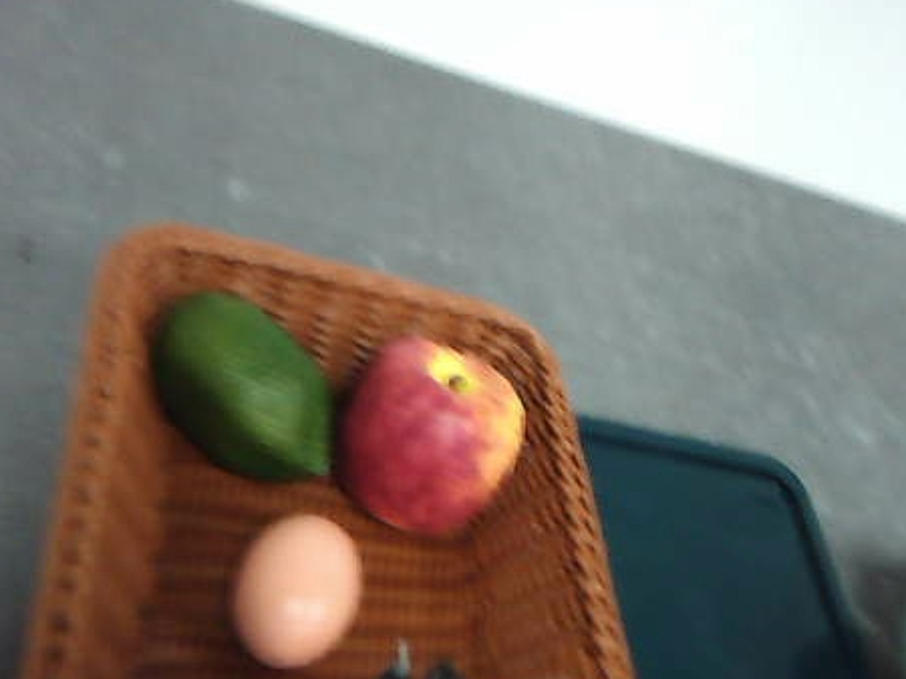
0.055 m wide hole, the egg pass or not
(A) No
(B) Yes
B
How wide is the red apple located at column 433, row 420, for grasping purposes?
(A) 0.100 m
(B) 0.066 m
B
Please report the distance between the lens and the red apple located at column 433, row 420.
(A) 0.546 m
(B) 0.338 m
B
